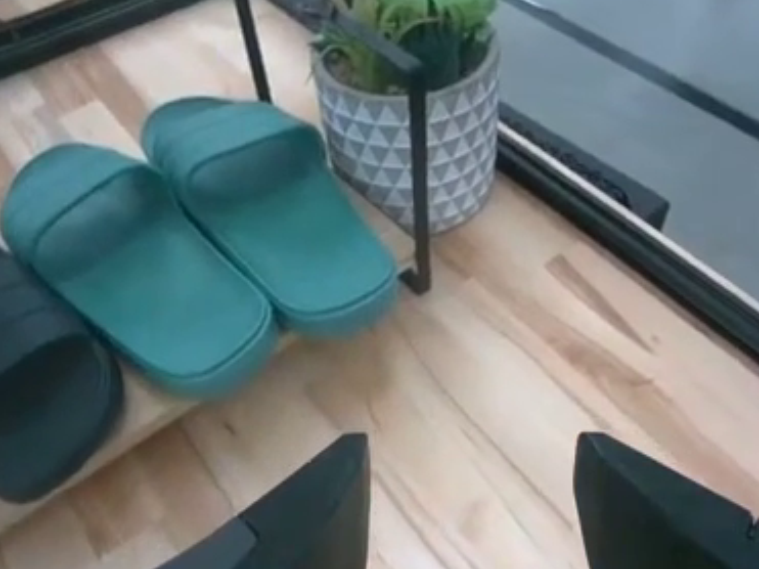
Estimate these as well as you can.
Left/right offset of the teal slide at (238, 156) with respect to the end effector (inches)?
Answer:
4.9 in to the left
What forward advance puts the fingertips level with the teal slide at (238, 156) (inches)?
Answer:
13.9 in
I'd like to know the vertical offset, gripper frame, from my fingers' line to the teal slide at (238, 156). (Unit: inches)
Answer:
0.7 in up
